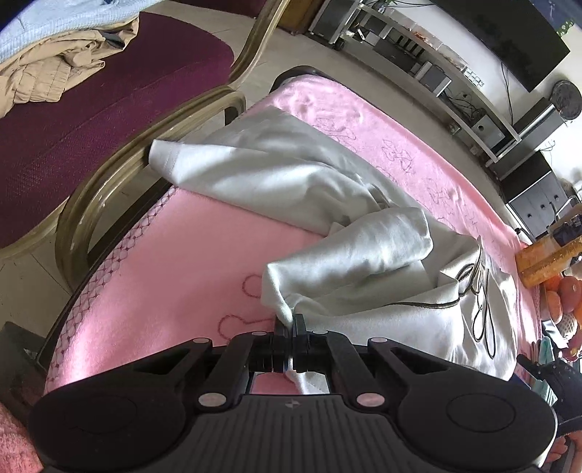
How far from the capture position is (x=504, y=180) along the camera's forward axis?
186.1cm

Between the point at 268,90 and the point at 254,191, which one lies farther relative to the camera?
the point at 268,90

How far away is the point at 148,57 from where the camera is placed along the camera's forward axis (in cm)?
18.9

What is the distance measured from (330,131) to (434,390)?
1.112ft

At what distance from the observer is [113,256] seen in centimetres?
16.0

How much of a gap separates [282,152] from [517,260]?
21.72 inches

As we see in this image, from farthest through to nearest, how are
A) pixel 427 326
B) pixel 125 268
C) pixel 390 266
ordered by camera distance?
pixel 390 266, pixel 427 326, pixel 125 268

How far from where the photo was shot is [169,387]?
0.198ft

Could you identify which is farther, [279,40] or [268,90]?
[279,40]

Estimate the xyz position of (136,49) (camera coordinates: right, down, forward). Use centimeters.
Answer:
(-16.8, -22.1, 18.8)

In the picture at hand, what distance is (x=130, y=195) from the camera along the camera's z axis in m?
0.19

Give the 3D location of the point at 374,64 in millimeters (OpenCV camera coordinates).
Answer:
(662, -1587, 1753)

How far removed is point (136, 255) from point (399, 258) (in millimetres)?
204

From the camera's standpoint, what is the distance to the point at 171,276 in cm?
17.3

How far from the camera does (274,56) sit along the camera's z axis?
1252 millimetres

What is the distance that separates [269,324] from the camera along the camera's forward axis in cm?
18.6

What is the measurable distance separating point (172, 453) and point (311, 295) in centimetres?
15.6

